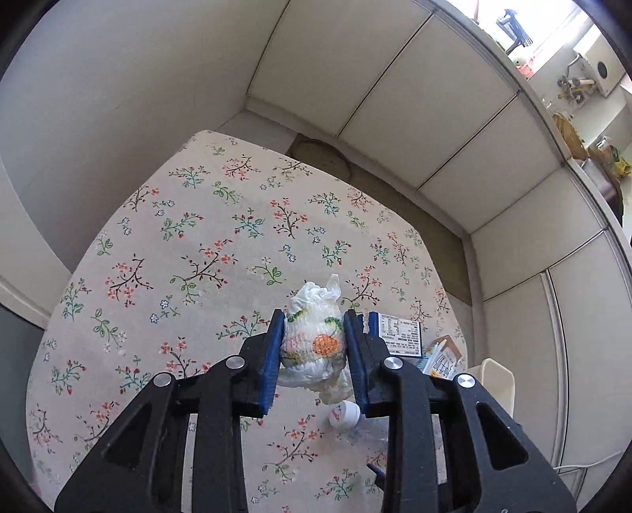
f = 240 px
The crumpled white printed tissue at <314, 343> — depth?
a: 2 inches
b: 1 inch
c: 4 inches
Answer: c
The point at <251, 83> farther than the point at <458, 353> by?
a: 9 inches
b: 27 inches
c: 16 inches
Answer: c
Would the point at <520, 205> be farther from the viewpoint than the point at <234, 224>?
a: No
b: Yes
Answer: b
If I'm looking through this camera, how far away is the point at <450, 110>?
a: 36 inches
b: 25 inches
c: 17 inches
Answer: b
